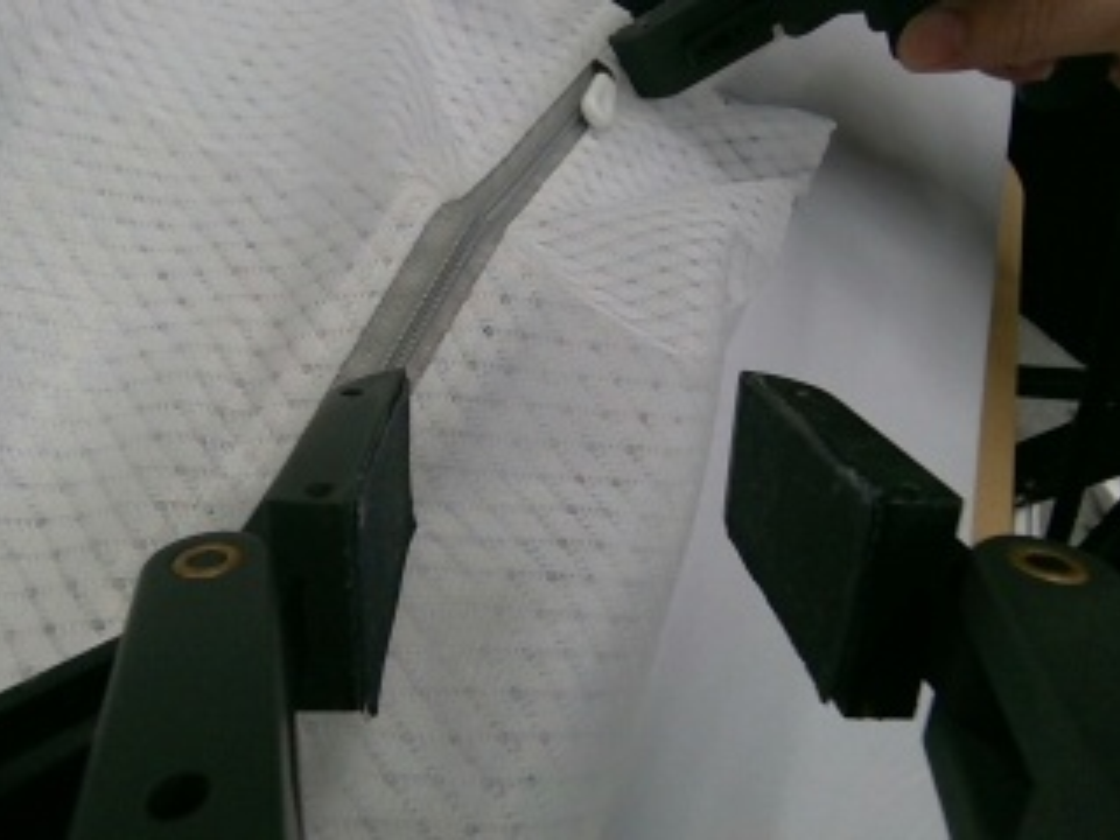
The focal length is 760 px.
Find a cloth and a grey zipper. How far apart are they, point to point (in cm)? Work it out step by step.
Cloth: at (96, 194), depth ≈ 14.9 cm
Grey zipper: at (463, 232), depth ≈ 17.8 cm
Difference in the image plane ≈ 7.1 cm
Depth difference = 17.8 - 14.9 = 2.9 cm
Straight-line distance = sqrt(difference in the image plane^2 + depth difference^2) = sqrt(7.1^2 + 2.9^2) = 7.7 cm
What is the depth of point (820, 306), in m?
0.221
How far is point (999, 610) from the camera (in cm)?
6.3
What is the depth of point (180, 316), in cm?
14.4
